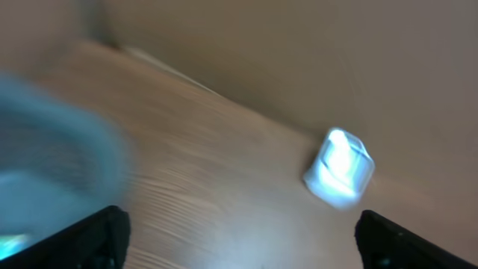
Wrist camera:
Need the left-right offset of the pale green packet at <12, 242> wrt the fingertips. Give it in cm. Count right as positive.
-33.9

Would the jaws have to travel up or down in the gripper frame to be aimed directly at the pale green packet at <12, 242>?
down

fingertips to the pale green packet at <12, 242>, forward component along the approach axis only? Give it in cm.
18.0

